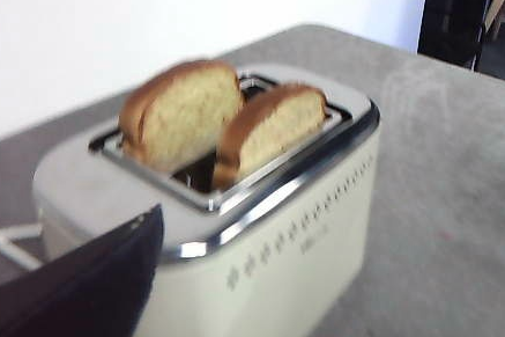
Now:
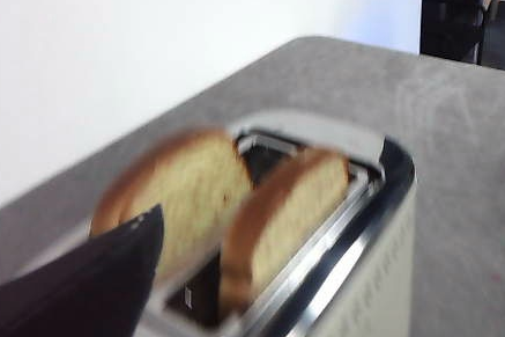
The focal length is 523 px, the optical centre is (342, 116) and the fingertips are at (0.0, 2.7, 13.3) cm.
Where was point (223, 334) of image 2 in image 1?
[213, 197]
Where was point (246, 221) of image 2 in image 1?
[239, 122]
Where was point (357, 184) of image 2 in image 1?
[331, 121]
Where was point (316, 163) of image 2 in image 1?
[299, 92]
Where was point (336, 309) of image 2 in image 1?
[300, 198]
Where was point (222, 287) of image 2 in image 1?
[216, 170]
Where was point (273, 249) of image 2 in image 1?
[258, 149]
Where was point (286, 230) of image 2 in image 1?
[270, 138]
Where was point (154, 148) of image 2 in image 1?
[173, 66]
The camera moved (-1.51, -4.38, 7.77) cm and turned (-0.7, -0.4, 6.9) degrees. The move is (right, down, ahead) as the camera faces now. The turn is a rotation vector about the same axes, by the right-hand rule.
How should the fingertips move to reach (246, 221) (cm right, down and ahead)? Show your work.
Same point in image 1: (239, 122)
Lens distortion: small
Without the rotation = (239, 122) rotated by (0.7, 0.4, -6.9) degrees = (244, 128)
Parallax in y = 128 - 221 = -93 px
Pixels from centre = 128 - 116 = 12 px
Depth = (focal length · move down - pixels from centre · move ahead) / parallax = (523 · (-4.38) - 12 · 7.77) / (-93) = (-2290.74 - 93.24) / (-93) = -2383.98 / (-93) = 25.6 cm
Right of the camera = (x - centre x) · depth / focal length = (246 - 342) · 25.6 / 523 = -4.7 cm
Down from the camera = (y - centre y) · depth / focal length = (221 - 116) · 25.6 / 523 = 5.1 cm
Offset = (right, down, depth) - fingertips = (-4.7, 5.1, 25.6) - (0.0, 2.7, 13.3) = (-4.7, 2.4, 12.3) cm
If I closed now, would that point be between the fingertips? no
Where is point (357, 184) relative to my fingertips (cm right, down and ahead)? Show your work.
Same point in image 1: (331, 121)
Lens distortion: small
Without the rotation = (331, 121) rotated by (0.7, 0.4, -6.9) degrees = (335, 116)
Parallax in y = 116 - 184 = -68 px
Pixels from centre = 116 - 116 = 0 px
Depth = (focal length · move down - pixels from centre · move ahead) / parallax = (523 · (-4.38) - 0 · 7.77) / (-68) = (-2290.74 - 0) / (-68) = -2290.74 / (-68) = 33.7 cm
Right of the camera = (x - centre x) · depth / focal length = (357 - 342) · 33.7 / 523 = 1.0 cm
Down from the camera = (y - centre y) · depth / focal length = (184 - 116) · 33.7 / 523 = 4.4 cm
Offset = (right, down, depth) - fingertips = (1.0, 4.4, 33.7) - (0.0, 2.7, 13.3) = (1.0, 1.7, 20.4) cm
If I closed now, would that point be between the fingertips? no
